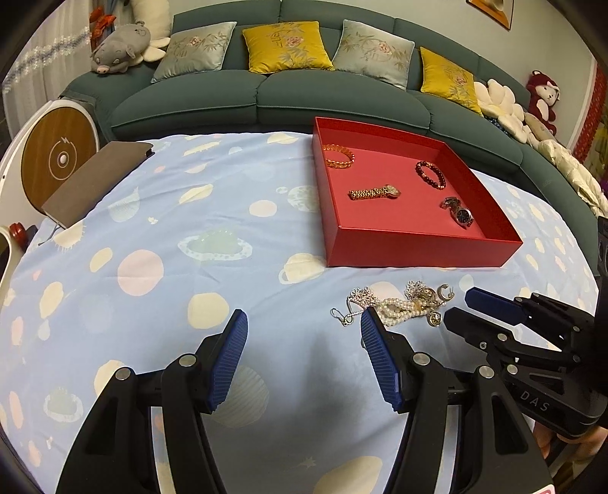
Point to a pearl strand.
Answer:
(403, 310)

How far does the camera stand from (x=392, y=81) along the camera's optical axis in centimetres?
91.0

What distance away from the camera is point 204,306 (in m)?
0.171

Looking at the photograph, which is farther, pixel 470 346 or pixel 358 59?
pixel 358 59

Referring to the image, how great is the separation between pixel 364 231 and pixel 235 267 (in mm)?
111

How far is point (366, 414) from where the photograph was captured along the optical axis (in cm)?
13.2

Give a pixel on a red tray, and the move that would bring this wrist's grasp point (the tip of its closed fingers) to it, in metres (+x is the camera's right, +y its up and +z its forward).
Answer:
(418,251), offset (0.100, 0.038, 0.061)

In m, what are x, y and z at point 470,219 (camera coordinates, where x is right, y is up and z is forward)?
(0.217, 0.048, 0.251)

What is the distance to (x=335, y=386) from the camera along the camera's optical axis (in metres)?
0.144

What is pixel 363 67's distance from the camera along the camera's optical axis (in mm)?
891

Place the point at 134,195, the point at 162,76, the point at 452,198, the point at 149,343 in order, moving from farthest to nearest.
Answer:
the point at 162,76
the point at 452,198
the point at 134,195
the point at 149,343

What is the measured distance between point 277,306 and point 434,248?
145mm

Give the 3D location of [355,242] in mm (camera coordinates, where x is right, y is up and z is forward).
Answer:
(38, 10, 179)

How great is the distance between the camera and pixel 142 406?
5.6 cm

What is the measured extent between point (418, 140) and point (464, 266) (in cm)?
23.9

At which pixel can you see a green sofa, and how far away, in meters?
(284, 91), 0.712 meters

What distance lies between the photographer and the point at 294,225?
0.233 m

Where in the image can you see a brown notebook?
(94, 182)

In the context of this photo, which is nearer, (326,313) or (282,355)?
(282,355)

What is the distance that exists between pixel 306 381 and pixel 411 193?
0.269m

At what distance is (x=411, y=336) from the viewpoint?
6.75 inches
